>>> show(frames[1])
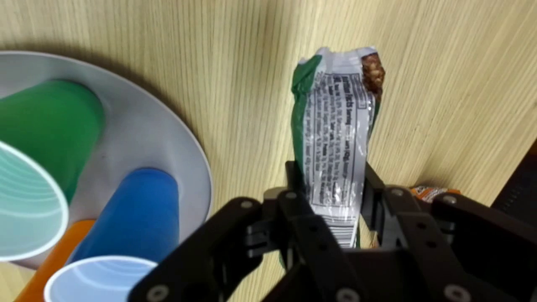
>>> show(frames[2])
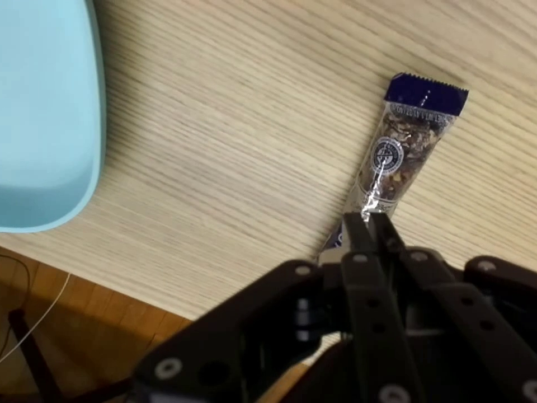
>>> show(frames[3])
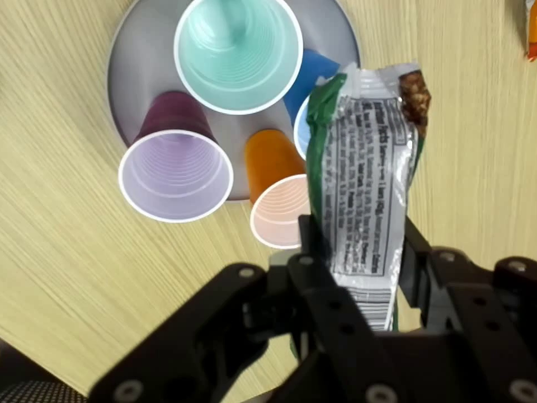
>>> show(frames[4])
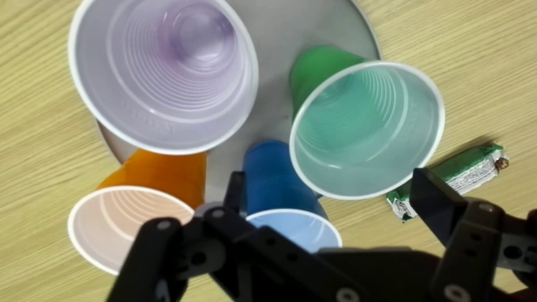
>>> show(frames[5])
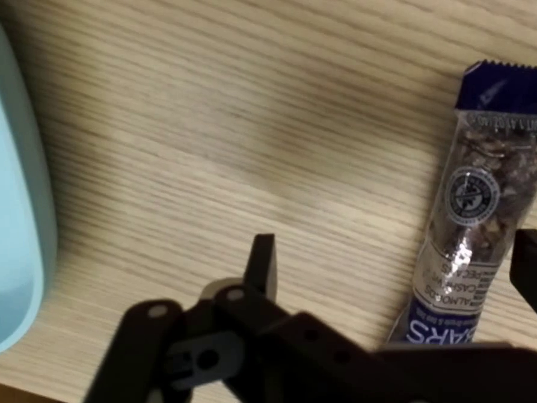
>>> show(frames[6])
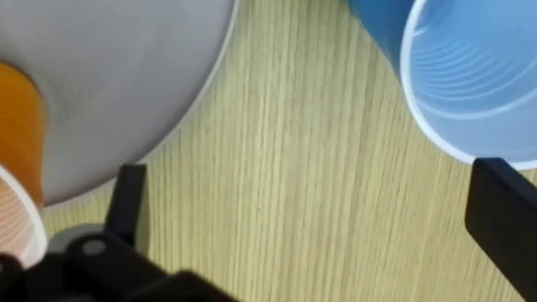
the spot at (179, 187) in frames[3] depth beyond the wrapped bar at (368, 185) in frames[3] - 256 mm.
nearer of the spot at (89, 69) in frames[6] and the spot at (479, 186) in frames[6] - The spot at (479, 186) in frames[6].
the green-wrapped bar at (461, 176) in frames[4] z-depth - 332 mm.
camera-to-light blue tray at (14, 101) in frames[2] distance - 248 mm.
